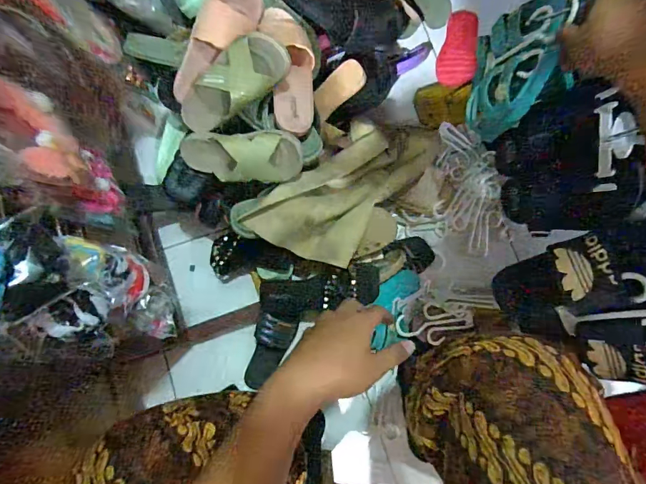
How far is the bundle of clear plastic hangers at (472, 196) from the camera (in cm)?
88.2
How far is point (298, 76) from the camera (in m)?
0.644
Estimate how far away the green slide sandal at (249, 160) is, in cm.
67.9
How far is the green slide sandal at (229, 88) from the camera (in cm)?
65.3
